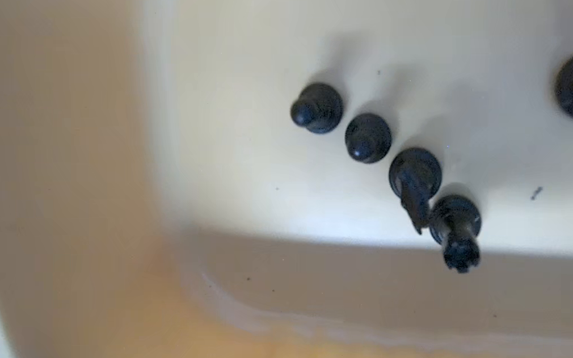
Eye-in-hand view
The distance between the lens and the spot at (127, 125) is 149 millimeters.
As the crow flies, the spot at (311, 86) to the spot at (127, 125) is 65 millimeters.
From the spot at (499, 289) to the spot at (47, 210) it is 148 millimeters.
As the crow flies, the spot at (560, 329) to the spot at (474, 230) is 55 millimeters.
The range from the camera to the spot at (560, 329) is 123 millimeters.
